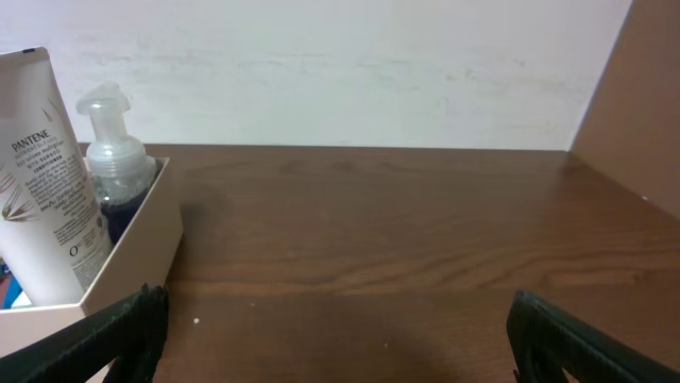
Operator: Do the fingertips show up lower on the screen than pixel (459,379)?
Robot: No
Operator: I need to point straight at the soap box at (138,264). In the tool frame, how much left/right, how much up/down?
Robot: Left 0.152 m and down 0.089 m
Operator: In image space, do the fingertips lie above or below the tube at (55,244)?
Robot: Below
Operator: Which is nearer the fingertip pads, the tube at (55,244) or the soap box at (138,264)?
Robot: The tube
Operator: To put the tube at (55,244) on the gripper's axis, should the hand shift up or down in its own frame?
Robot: Down
